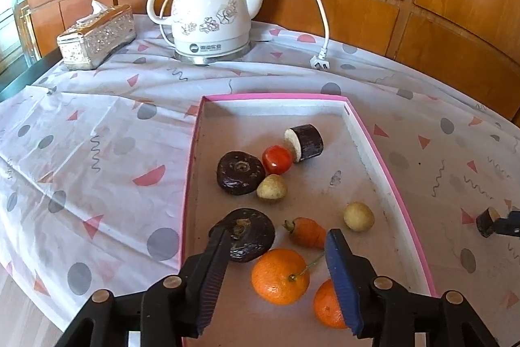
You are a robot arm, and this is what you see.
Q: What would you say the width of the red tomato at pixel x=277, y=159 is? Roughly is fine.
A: Looks like 3 cm.
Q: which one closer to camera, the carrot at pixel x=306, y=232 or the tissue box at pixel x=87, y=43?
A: It looks like the carrot is nearer.
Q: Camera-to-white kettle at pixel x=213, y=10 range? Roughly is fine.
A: I'd say 34 cm.
